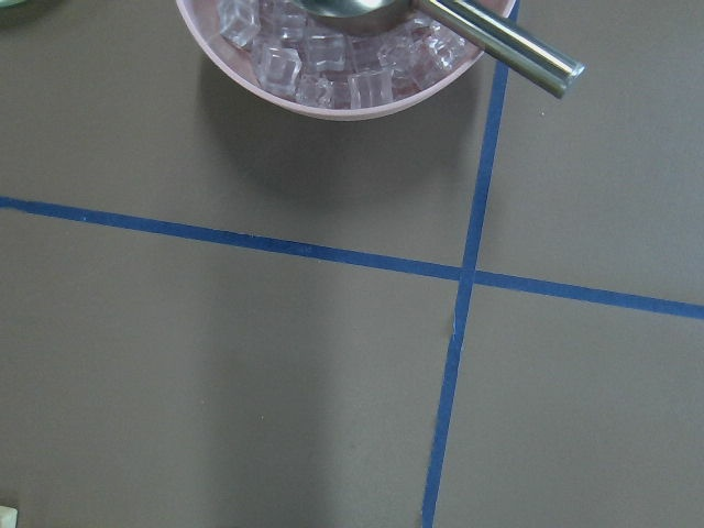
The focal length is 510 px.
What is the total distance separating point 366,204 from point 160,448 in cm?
24.0

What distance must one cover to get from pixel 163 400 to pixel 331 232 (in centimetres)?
17.8

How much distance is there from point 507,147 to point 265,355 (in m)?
0.234

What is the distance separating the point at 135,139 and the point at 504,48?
0.880 ft

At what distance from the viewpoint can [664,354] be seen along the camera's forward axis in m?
0.369

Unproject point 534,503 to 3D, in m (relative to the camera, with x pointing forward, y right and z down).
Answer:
(0.373, 0.133, 0.177)

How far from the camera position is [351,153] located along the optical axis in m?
0.373

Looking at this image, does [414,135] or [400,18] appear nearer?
[400,18]

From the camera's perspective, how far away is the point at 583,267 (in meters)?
0.369

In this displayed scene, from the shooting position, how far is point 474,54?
28.5 centimetres

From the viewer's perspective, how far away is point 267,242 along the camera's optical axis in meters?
0.376

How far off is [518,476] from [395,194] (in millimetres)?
227

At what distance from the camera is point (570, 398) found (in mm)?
371

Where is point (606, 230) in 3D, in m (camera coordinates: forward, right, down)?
(0.369, 0.183, -0.023)

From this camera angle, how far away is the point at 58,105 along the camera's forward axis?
0.380 metres

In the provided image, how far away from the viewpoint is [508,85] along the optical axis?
369 mm

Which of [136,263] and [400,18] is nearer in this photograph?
[400,18]

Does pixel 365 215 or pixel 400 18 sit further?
pixel 365 215

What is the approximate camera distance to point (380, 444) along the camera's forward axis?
37.6 centimetres

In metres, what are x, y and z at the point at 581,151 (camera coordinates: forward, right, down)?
(0.368, 0.165, -0.080)

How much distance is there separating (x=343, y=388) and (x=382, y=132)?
0.191m
